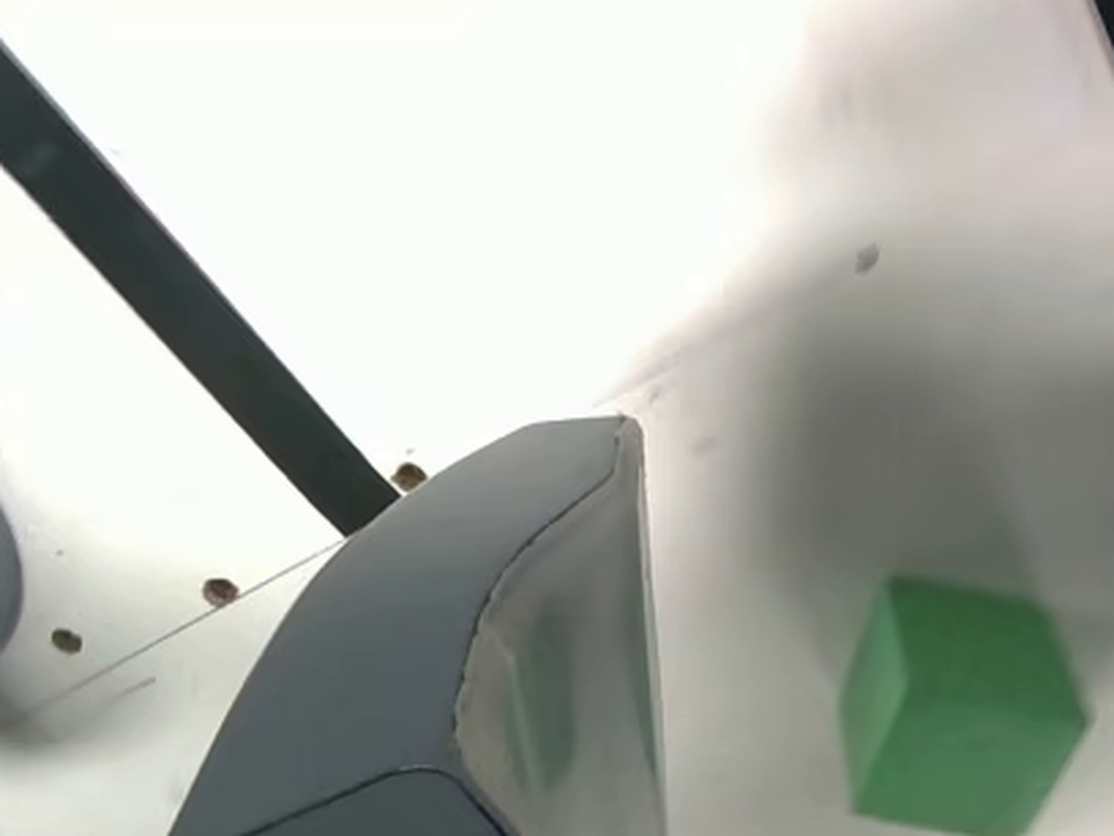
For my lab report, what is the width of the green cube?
56 millimeters

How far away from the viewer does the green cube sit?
222 millimeters

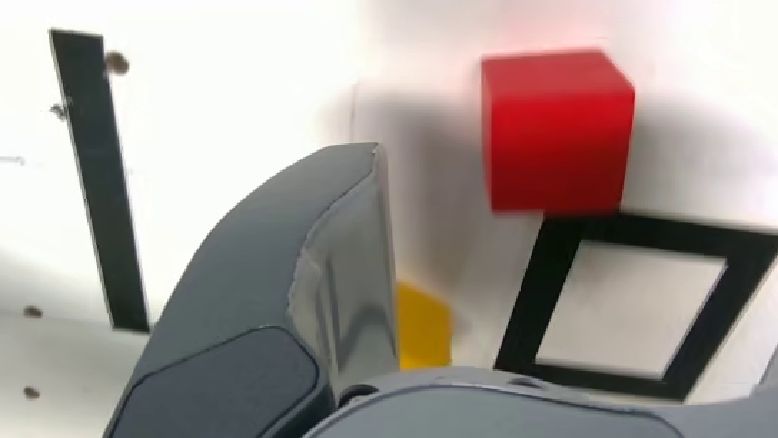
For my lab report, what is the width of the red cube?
41 millimeters

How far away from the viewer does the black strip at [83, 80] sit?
207 millimeters

